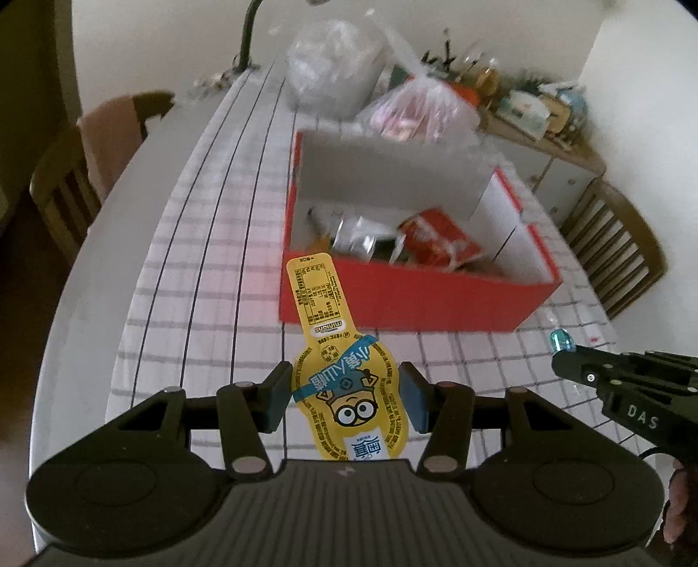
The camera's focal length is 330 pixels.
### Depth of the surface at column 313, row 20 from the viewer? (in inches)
Roughly 27.8 inches from the viewpoint.

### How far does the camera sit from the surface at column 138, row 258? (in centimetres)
It's roughly 32.9 centimetres from the lens.

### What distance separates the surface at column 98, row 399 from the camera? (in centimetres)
About 22.7 centimetres.

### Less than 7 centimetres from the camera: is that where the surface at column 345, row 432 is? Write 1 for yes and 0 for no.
0

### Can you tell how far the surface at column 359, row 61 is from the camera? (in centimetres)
Maybe 53.8 centimetres.

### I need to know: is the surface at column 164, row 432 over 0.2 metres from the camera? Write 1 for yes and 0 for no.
0

